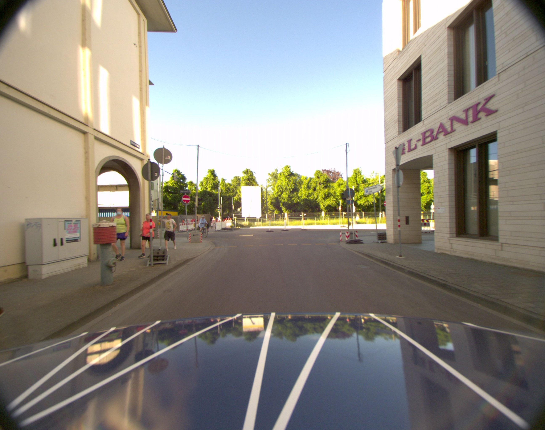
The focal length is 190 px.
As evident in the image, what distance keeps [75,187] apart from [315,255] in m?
8.31

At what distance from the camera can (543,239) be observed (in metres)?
4.27

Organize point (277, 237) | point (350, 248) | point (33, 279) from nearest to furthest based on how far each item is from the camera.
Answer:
point (33, 279)
point (350, 248)
point (277, 237)

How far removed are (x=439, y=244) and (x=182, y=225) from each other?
22022mm

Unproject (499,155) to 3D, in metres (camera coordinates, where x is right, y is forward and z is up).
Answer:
(5.90, 5.00, 1.62)

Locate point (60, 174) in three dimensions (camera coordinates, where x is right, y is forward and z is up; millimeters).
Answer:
(-5925, 5312, 1182)

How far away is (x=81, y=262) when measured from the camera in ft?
17.7

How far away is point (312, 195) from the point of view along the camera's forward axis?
1699 inches

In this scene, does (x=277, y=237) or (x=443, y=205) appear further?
(x=277, y=237)

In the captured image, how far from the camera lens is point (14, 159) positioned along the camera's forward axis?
4.30m

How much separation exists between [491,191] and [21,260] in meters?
13.4

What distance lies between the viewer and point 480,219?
18.7ft

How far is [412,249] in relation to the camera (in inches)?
319

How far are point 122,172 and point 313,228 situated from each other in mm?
22832

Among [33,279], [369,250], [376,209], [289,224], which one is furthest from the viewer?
[376,209]

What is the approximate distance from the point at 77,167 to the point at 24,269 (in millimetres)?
3104

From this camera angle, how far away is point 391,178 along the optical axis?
948 cm

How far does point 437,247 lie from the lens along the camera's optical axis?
273 inches

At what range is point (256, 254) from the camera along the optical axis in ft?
27.5

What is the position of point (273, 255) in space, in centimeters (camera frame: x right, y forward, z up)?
(0, 802, -160)

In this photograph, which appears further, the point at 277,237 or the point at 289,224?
the point at 289,224

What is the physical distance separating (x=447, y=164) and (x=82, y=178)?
11.8 meters

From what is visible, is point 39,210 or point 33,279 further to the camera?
point 39,210
